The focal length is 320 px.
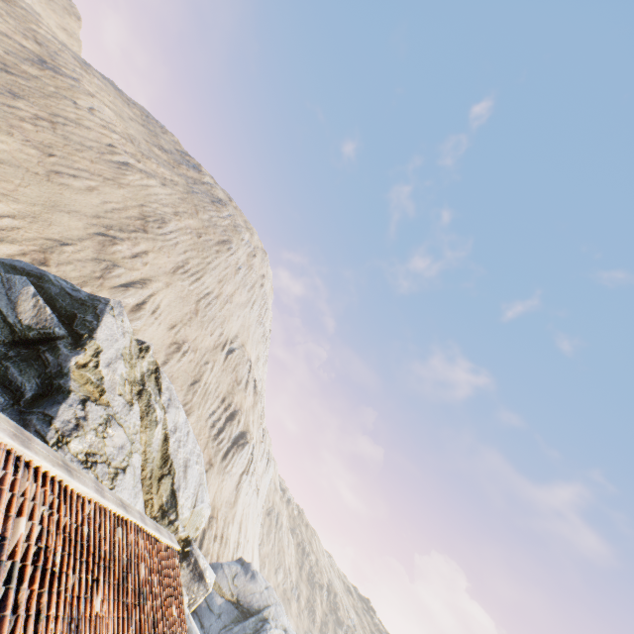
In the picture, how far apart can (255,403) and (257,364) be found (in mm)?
16310

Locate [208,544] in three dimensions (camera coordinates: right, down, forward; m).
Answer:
(-10.46, 21.92, 30.56)

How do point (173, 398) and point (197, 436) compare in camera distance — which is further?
point (197, 436)

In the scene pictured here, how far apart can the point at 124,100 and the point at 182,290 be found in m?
48.5

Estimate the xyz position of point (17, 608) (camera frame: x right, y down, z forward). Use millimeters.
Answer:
(-3013, 2933, 3188)

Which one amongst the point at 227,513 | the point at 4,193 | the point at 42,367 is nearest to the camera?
the point at 42,367

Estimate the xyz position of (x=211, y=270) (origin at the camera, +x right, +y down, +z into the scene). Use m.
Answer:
(-17.82, -7.78, 53.53)

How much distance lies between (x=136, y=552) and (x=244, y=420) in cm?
4406

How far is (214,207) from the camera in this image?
6431 cm

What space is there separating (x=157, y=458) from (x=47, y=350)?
21.8ft

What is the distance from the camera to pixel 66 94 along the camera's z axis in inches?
1559

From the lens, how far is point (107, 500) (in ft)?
18.3

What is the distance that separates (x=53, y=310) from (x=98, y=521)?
12900 mm

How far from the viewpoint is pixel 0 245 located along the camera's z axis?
73.9 ft

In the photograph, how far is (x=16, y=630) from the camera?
309cm

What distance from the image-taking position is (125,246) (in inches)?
1384

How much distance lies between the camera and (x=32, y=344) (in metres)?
12.9

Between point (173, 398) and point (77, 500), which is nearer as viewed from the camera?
point (77, 500)

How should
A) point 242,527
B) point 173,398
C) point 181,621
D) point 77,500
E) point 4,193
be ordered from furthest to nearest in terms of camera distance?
point 242,527 > point 4,193 > point 173,398 > point 181,621 > point 77,500

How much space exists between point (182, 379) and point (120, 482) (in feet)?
91.6

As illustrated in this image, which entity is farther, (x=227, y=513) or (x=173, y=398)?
(x=227, y=513)

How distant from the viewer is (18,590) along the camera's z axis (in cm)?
328

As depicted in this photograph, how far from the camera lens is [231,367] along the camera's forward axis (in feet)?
168
